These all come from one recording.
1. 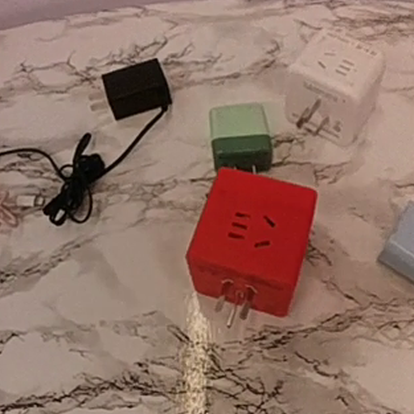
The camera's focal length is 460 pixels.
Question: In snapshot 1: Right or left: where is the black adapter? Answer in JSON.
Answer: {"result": "left"}

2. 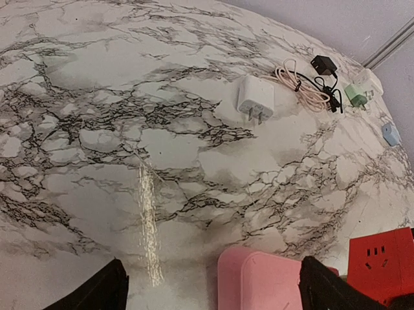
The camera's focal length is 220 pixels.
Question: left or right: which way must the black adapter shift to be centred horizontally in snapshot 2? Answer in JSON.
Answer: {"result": "left"}

